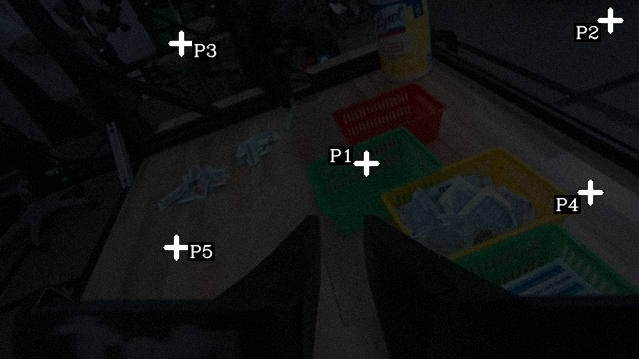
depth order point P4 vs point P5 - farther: point P5
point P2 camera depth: 2381 mm
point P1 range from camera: 475 mm
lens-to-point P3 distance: 1675 mm
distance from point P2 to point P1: 3049 mm
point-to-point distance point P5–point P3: 1514 mm
